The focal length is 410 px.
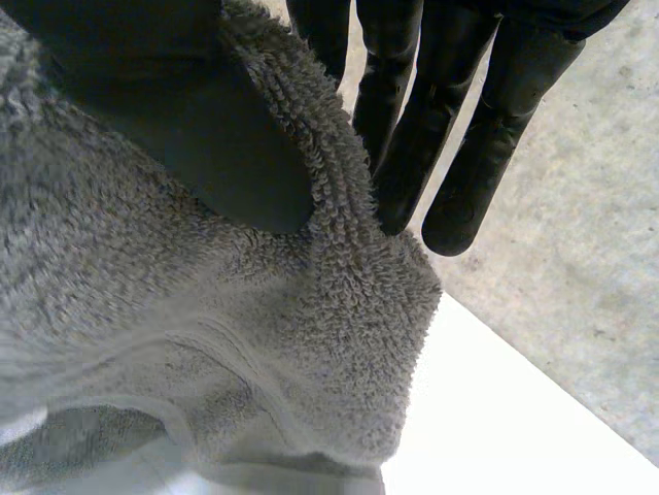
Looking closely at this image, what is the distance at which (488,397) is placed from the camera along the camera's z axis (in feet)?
1.846

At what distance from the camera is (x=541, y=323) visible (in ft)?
2.093

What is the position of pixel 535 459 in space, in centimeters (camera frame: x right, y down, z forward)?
(26.7, 27.4, 51.1)

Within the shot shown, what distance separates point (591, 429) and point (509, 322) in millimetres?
187

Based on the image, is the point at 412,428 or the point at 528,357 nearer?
the point at 412,428

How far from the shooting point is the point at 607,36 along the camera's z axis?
1.723 ft

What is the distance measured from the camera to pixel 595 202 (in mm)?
568

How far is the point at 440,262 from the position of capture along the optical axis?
0.707 meters

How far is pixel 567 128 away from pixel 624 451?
0.478 meters

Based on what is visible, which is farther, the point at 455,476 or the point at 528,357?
the point at 528,357

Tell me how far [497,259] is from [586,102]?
25.4 cm

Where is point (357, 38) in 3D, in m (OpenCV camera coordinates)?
(0.056, -0.357, 0.702)

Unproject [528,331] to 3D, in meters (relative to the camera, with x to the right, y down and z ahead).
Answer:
(0.327, 0.141, 0.650)

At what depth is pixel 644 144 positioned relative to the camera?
52.7 centimetres

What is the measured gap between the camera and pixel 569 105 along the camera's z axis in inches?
22.08

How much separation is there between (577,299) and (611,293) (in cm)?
4.4

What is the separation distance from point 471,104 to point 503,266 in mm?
261

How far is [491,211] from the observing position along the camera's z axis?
64.5cm

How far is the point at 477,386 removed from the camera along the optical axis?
57.1 centimetres

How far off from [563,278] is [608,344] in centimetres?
11.3
